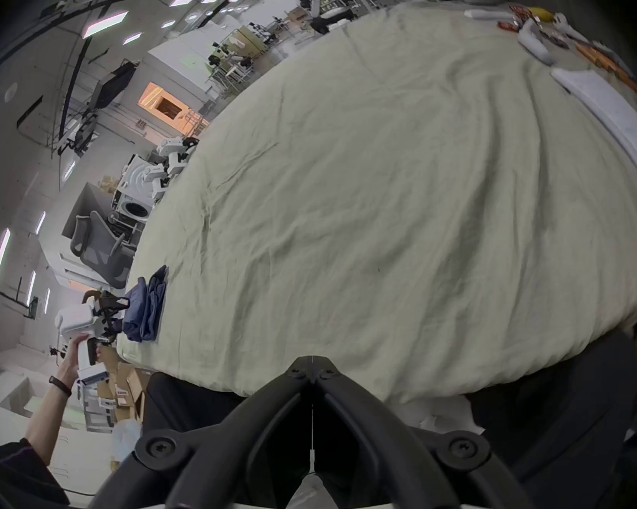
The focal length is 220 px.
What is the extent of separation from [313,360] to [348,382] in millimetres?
26

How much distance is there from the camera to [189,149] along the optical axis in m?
0.93

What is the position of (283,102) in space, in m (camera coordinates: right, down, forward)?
(-0.076, -0.349, 0.421)

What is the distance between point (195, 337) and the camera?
28.2cm

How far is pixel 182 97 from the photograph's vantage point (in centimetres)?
474.0

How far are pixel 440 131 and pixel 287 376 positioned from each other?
0.24 meters

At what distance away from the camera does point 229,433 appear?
0.156 ft

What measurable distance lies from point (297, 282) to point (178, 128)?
8.22m

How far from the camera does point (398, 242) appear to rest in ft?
0.55

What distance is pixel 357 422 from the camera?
0.06m

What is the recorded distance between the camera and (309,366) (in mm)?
92

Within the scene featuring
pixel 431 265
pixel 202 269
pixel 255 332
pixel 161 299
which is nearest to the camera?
pixel 431 265

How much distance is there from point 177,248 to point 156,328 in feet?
0.64

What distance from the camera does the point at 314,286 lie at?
19.9 centimetres

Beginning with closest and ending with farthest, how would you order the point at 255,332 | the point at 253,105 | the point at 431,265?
the point at 431,265 → the point at 255,332 → the point at 253,105

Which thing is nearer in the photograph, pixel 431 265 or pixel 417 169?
pixel 431 265

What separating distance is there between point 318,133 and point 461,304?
0.918 feet

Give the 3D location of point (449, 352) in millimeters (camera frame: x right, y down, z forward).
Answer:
(88, 64, 120)

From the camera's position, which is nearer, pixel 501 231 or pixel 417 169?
pixel 501 231

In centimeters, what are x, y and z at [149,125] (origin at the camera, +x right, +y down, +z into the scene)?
(-559.8, -449.5, 505.1)

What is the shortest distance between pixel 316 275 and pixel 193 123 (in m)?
7.86

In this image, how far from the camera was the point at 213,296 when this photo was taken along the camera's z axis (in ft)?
0.94

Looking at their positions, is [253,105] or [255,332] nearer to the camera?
[255,332]
